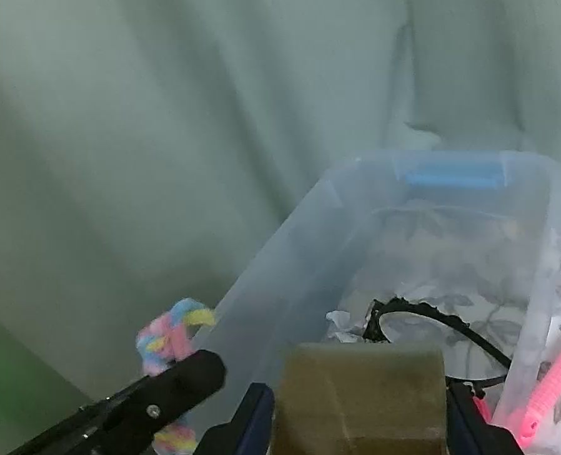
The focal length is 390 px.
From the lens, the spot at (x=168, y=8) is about 13 in away.
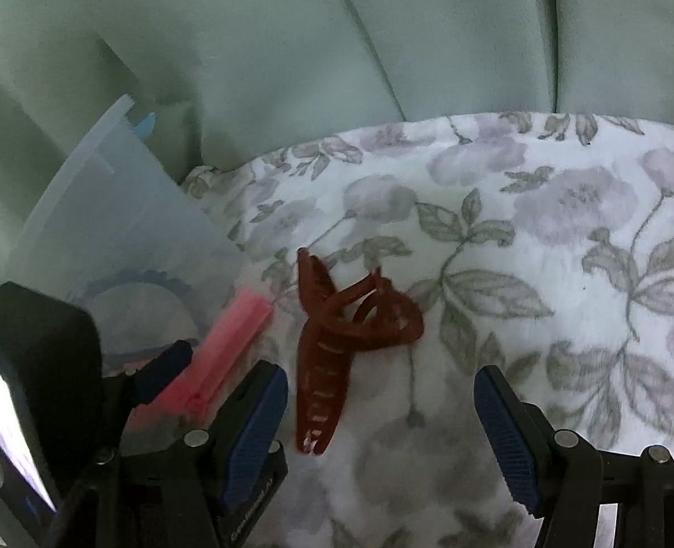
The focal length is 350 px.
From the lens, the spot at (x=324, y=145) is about 12 in away.
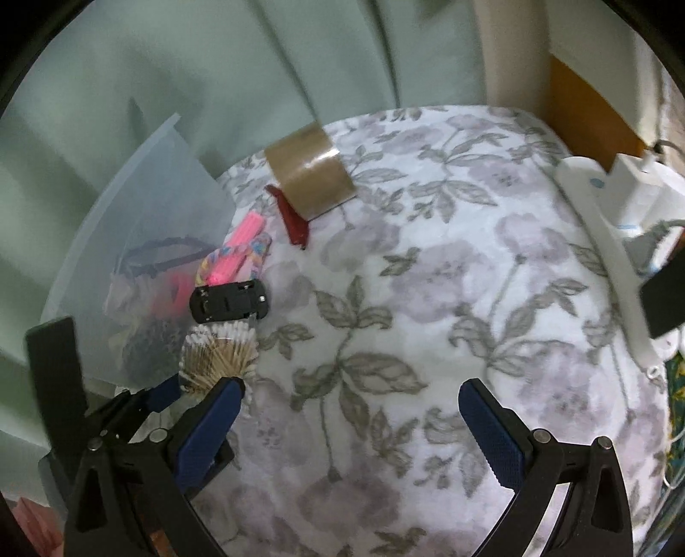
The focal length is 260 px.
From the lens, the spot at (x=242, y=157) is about 15 in away.
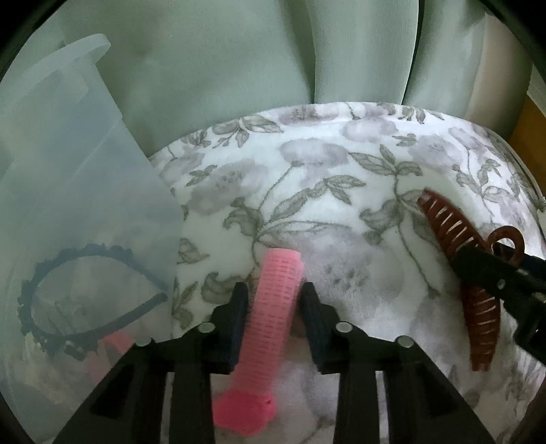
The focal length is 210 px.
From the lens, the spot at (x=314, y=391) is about 4 in away.
